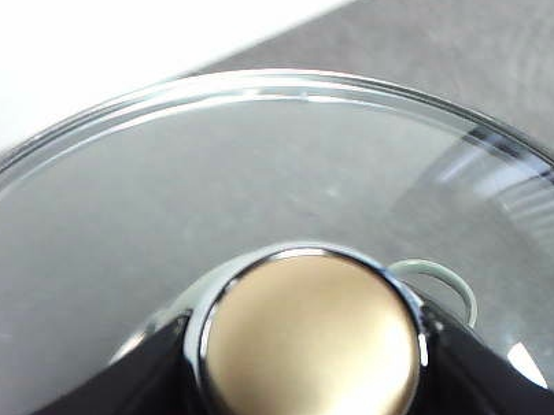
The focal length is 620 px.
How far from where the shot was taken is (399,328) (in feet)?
0.343

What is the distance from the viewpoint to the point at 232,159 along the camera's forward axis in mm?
587

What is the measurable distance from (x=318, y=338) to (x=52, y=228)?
19.30 inches

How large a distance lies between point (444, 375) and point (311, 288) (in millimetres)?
29

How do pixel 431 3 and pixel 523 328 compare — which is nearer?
pixel 523 328

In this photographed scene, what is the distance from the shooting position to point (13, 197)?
184 millimetres

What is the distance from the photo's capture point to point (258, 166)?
0.590 m

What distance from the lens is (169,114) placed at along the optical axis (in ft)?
0.666

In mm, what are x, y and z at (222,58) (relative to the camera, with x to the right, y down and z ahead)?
(-69, -193, 805)

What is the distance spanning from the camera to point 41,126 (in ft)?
2.343

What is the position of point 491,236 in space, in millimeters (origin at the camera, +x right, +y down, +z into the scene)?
(190, 26, 544)

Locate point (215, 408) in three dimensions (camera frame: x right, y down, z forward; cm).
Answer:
(-0.9, 3.1, 9.8)

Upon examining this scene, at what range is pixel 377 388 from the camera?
0.099 m

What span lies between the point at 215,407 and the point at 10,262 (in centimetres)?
49.2

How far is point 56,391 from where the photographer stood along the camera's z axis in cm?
48.3

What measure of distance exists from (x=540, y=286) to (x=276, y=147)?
0.268 m

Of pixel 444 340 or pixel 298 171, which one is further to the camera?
pixel 298 171

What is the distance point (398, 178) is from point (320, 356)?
49.8 centimetres

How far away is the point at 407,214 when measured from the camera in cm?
56.4

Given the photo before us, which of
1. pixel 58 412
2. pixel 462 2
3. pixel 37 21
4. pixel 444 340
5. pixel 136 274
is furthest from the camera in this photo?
pixel 462 2

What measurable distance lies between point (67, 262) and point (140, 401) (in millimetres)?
475

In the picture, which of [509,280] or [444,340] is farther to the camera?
[509,280]

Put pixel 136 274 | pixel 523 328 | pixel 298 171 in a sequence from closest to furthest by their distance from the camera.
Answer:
pixel 523 328 < pixel 136 274 < pixel 298 171
